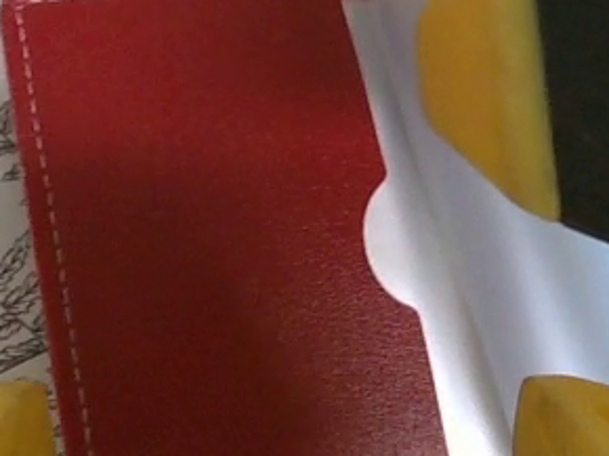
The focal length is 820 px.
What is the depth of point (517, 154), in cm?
8.3
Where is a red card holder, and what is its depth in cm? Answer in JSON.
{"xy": [255, 440], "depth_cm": 12.3}
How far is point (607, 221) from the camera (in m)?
0.08
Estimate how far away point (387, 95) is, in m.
0.15
